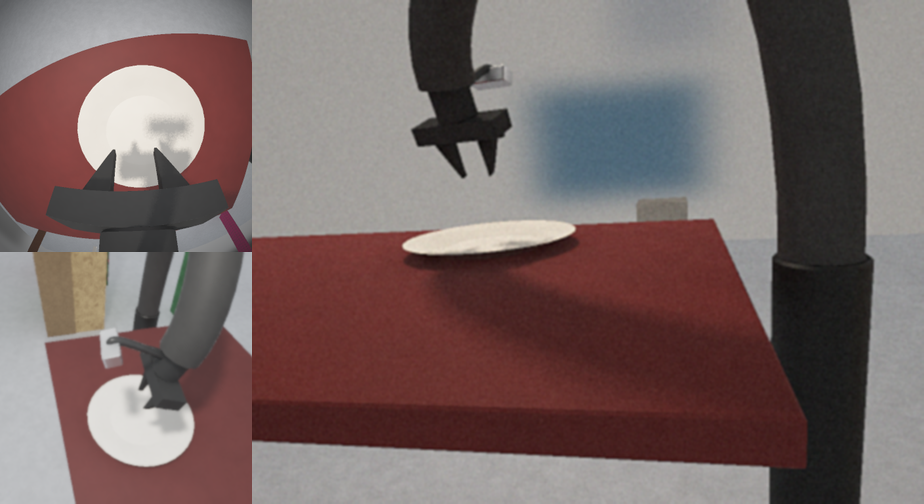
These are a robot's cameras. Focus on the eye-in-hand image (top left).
The point at (52, 20) sits deeper in the scene than the point at (237, 96), by 27.5 inches.
In this image, the depth of the plate seen at (141, 123) is roughly 9.5 inches.
The point at (79, 6) appears at a camera distance of 34.7 inches.
Ranking the point at (143, 6) and the point at (55, 84) by depth, the farther comes out as the point at (143, 6).
The depth of the point at (201, 56) is 8.0 inches.
The estimated depth of the point at (89, 118) from the camera is 9.1 inches.
The plate seen at (141, 123) and the point at (52, 20) sit about 62.9 inches from each other.
